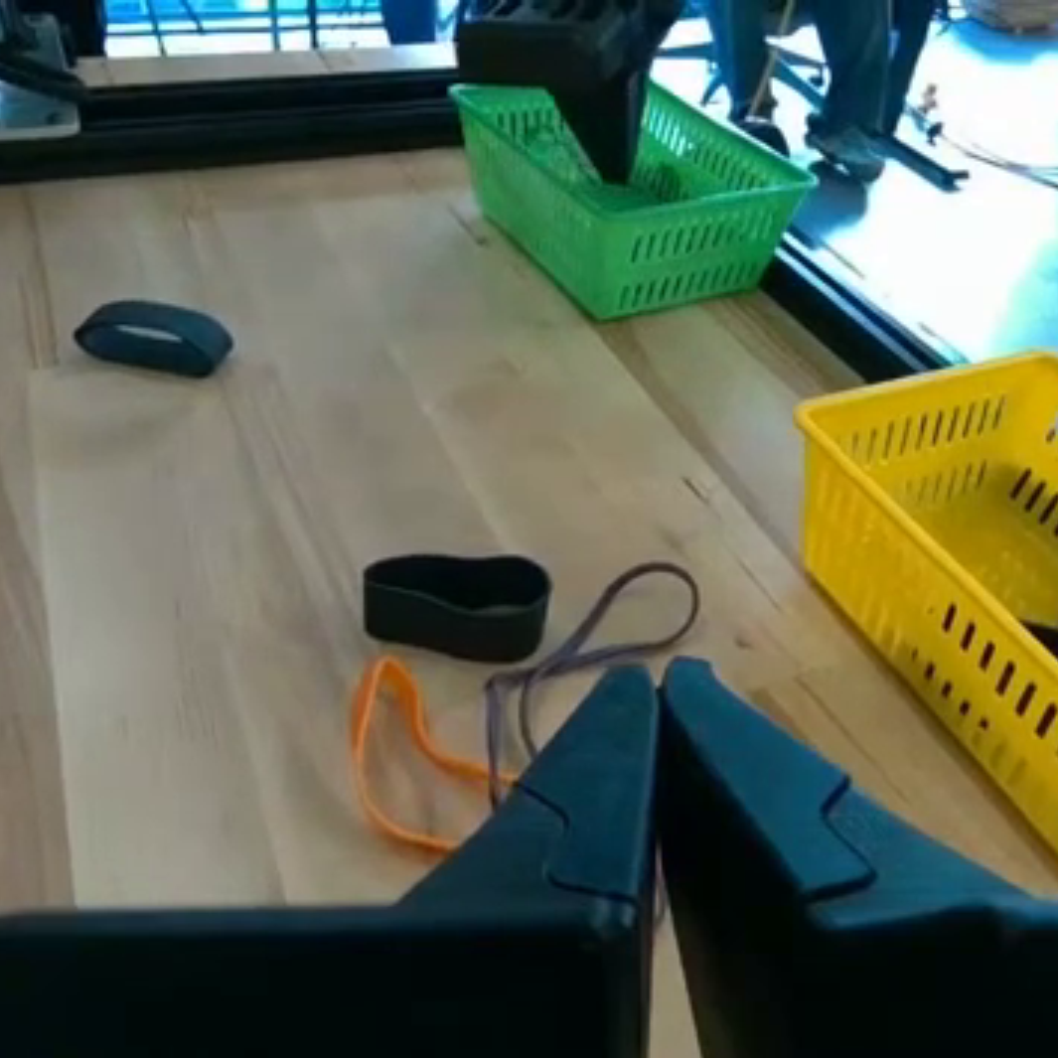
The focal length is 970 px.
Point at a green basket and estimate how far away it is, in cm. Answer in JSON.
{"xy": [657, 242], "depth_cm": 40.2}
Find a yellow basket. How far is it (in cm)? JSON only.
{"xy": [993, 478], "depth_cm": 34.5}
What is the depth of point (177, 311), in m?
0.375
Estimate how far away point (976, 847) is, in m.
0.250
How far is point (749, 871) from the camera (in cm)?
6.8
